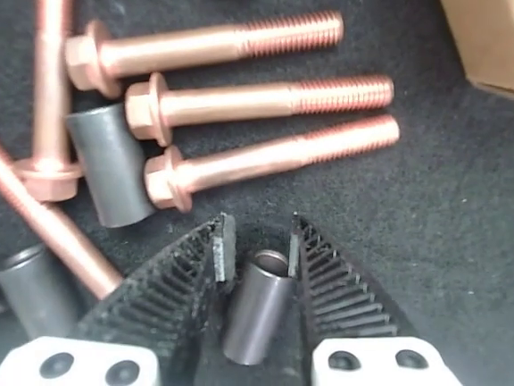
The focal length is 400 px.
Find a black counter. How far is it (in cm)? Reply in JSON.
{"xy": [426, 226], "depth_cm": 13.9}
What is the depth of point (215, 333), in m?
0.156
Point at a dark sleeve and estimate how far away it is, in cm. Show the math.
Pixel: (254, 311)
Endpoints: (232, 297), (283, 318)
Span in the image = √((283 - 232)² + (318 - 297)²) = 55 px
Real span ≈ 1.9 cm
Depth = focal length · real span / span in the image = 400 · 1.9 / 55 = 13.8 cm
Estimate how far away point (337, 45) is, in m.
0.124
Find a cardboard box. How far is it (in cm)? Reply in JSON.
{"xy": [490, 20], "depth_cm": 10.1}
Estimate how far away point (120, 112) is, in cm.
12.6
